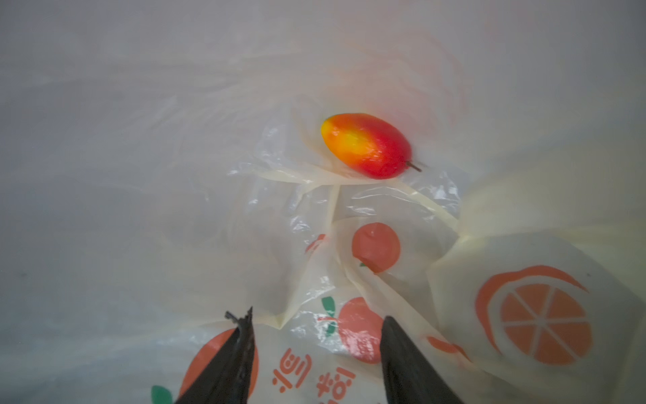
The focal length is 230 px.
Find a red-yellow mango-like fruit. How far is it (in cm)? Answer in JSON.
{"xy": [367, 145], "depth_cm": 21.3}
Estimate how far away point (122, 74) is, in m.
0.382
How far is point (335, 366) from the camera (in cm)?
17.1
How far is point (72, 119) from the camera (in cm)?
36.5
